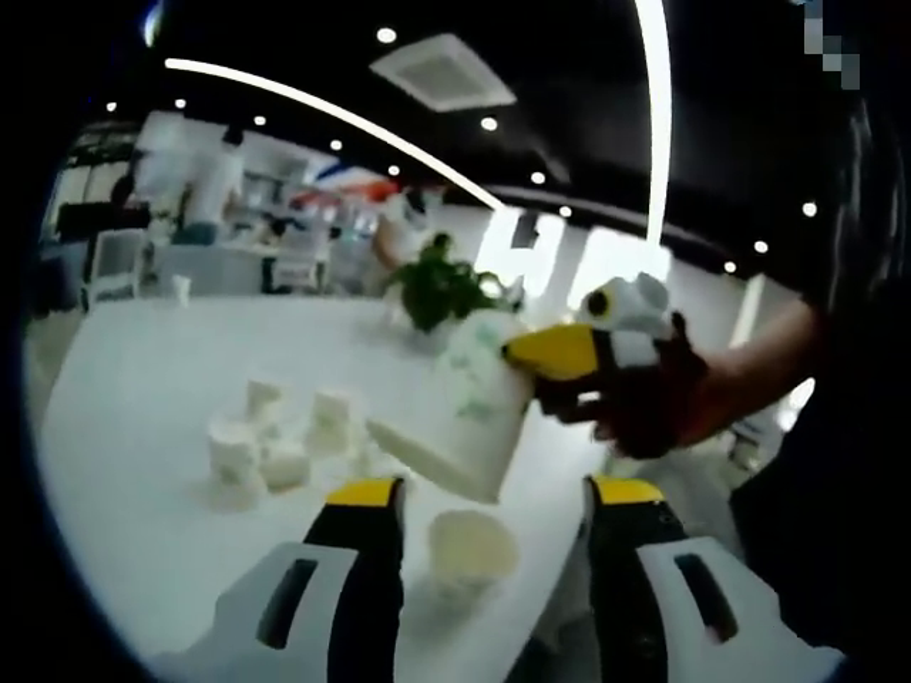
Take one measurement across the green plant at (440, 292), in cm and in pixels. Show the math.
True size ≈ 24.0 cm
Edge pixels: (411, 318), (472, 266)
Size in pixels = √((472 − 411)² + (318 − 266)²) = 80 px
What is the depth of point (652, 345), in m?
0.173
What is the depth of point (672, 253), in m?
4.429
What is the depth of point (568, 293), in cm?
519.1
